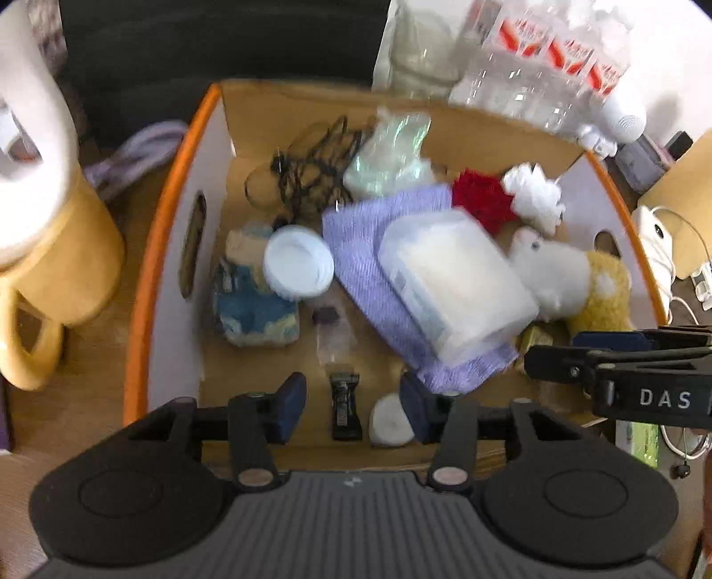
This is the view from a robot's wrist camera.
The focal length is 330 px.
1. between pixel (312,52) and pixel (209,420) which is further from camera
Pixel (312,52).
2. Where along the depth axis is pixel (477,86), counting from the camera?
Roughly 11.3in.
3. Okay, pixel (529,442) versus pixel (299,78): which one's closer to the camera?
Pixel (529,442).
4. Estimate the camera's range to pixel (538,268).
Roughly 7.4in.
